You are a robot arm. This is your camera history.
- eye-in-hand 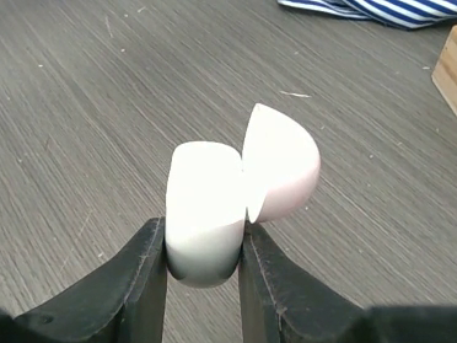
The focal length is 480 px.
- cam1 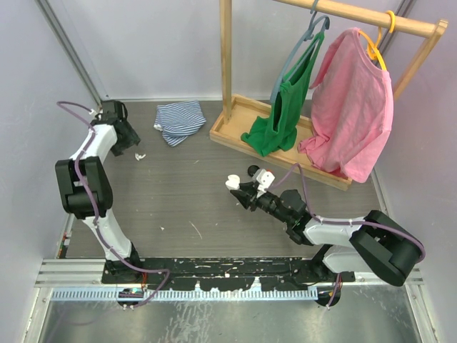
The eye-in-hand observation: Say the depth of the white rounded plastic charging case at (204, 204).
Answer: Depth: 11.9 cm.
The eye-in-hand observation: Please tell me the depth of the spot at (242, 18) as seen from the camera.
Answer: I'd say 46.5 cm.
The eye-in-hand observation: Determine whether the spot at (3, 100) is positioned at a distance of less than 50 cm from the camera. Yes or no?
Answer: yes
